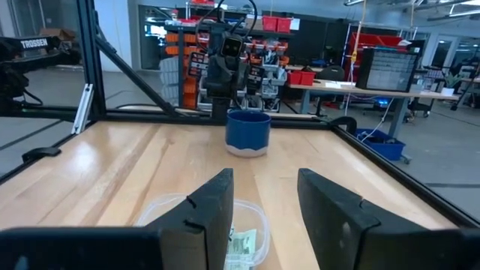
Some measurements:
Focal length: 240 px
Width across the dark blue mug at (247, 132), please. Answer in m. The dark blue mug at (247, 132): about 0.096 meters.
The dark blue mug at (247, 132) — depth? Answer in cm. It's 52.4 centimeters away.
